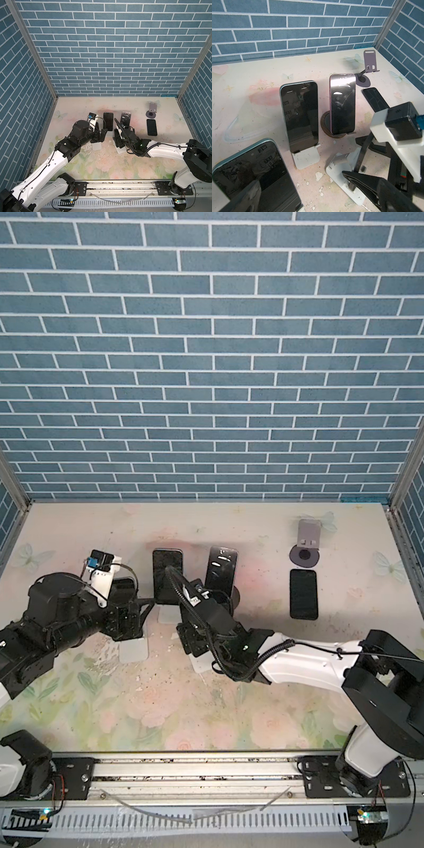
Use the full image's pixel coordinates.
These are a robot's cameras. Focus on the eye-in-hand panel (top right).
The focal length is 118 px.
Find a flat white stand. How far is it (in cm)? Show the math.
Location: (306, 160)
Opposite edges: (294, 162), (318, 152)
Apparent size = √((318 - 294)² + (162 - 152)²) = 26 px
Actual size ≈ 6.4 cm
Depth = focal length × actual size / apparent size = 118 × 6.4 / 26 = 29.0 cm
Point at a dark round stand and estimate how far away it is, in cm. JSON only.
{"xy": [326, 124], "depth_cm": 35.8}
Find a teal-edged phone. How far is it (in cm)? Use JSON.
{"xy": [255, 174], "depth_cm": 15.0}
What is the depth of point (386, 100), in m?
0.49
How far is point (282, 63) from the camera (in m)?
0.48
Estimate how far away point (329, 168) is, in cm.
29.0
